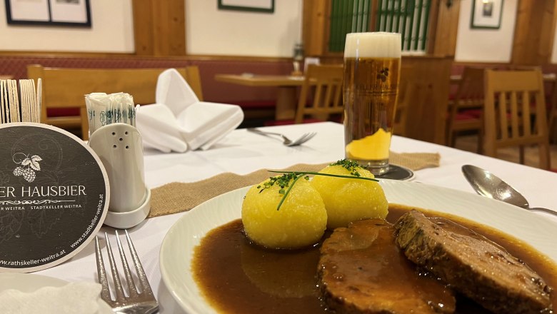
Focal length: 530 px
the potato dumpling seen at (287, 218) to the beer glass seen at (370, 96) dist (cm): 26.1
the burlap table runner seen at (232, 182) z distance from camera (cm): 60.1
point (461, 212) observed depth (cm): 48.1
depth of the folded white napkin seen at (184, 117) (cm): 79.1
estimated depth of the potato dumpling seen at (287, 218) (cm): 40.6
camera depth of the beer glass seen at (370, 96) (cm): 61.6
